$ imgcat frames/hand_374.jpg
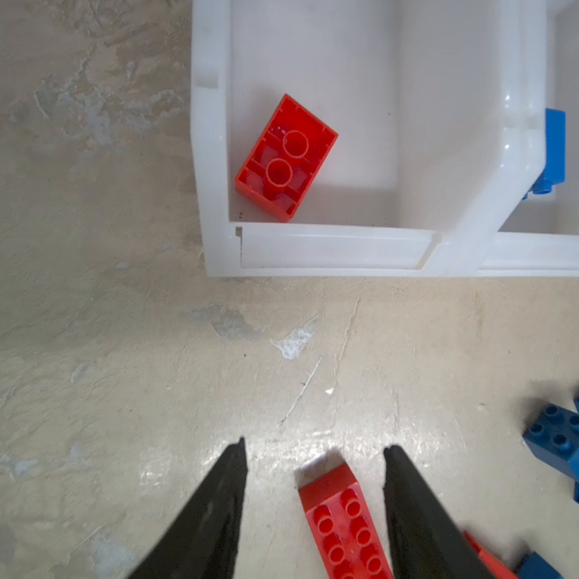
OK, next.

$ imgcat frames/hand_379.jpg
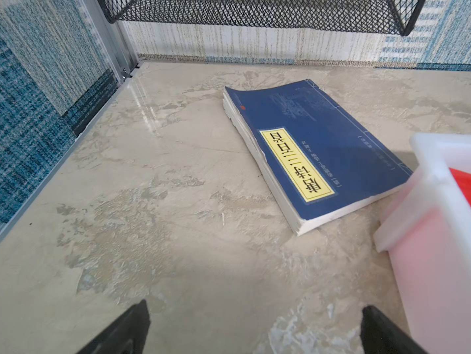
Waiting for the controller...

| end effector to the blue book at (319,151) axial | 6.0 inches |
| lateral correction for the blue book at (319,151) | right |
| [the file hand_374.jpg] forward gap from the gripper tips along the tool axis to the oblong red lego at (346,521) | 1.5 inches |
